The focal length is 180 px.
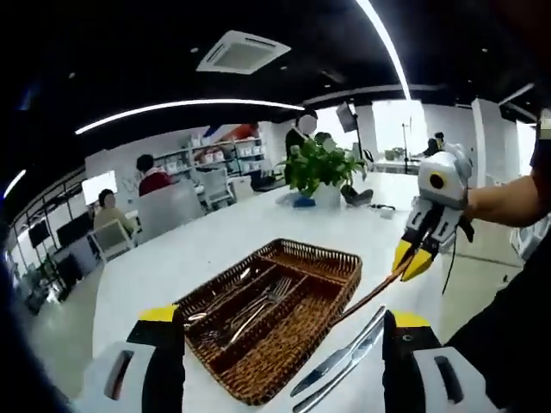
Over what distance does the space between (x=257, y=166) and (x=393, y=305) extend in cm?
594.1

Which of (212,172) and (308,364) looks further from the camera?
(212,172)

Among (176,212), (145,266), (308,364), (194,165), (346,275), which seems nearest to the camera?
(308,364)

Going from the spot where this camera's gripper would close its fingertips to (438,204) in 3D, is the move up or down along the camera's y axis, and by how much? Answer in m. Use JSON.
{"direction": "up", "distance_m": 0.077}

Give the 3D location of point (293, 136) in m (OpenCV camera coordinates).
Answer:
(0.070, -0.788, 1.530)

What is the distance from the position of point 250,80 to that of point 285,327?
12.959 ft

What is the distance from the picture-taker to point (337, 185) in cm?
81.0

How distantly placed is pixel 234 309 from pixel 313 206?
699 mm

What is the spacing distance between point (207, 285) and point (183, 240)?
1.645 feet

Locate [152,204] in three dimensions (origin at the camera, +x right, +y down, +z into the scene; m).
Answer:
(-0.870, -0.120, 0.958)

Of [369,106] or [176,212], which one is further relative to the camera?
[369,106]

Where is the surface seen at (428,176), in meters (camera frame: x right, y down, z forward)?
(0.189, -0.061, 0.180)

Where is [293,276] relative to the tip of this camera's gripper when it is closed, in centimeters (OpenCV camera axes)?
(1.9, 6.4, 24.9)

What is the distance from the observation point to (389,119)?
3.46 m

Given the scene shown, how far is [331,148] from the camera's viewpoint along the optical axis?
728 millimetres

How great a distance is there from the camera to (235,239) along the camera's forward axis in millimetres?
682

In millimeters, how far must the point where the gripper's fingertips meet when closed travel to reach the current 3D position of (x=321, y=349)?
194

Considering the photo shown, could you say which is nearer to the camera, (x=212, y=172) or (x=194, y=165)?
(x=212, y=172)

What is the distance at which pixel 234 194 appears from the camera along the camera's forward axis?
310.0 cm

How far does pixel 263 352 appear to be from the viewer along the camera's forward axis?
236 millimetres

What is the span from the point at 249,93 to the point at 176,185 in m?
3.58

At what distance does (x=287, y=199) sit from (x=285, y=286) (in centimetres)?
79.0

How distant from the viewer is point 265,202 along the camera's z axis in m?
1.14

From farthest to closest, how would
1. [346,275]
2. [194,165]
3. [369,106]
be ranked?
[194,165] → [369,106] → [346,275]

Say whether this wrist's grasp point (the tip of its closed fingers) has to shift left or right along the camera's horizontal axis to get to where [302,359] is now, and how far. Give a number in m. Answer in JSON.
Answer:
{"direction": "right", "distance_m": 0.027}

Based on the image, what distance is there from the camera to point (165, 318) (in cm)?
7.3

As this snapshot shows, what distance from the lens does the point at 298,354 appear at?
0.19 metres
